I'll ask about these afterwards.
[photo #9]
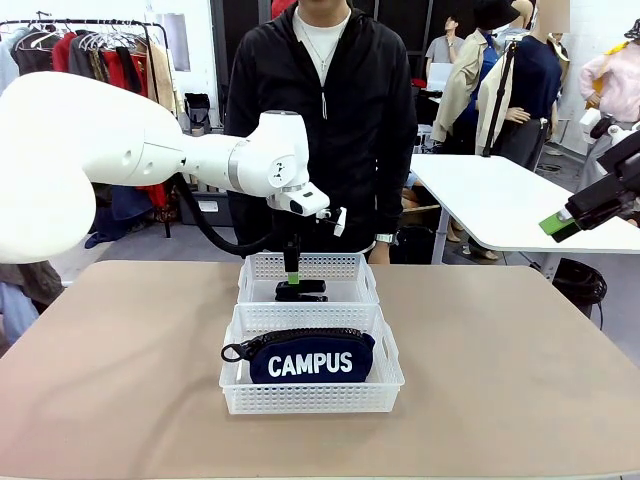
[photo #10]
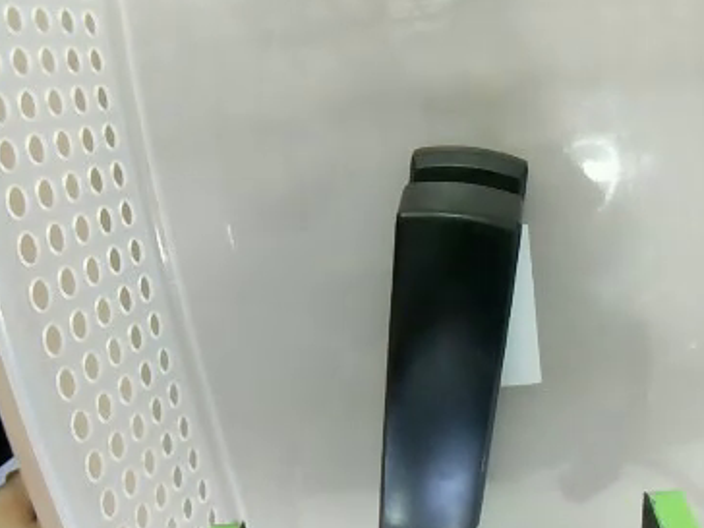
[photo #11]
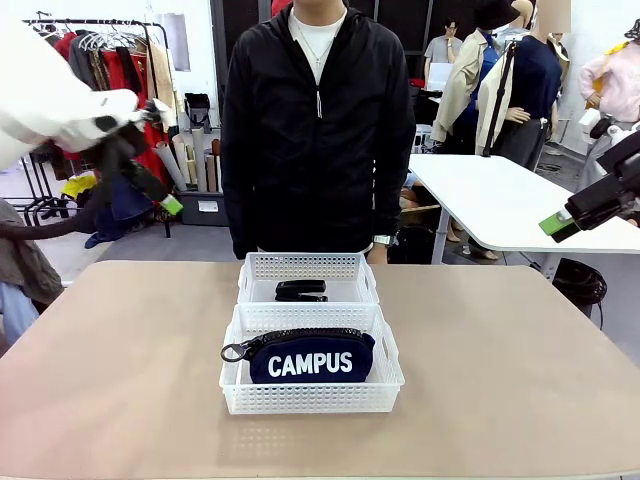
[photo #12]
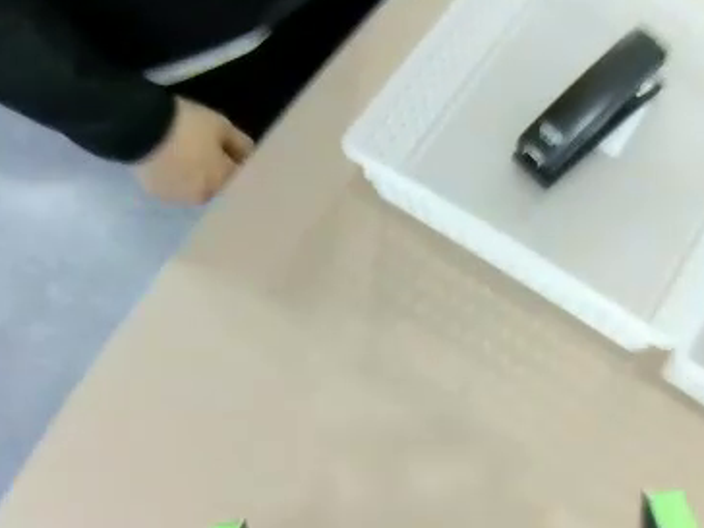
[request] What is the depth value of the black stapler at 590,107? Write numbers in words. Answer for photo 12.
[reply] Forty-one centimetres
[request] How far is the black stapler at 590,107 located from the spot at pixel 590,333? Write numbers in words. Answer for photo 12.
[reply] Fourteen centimetres
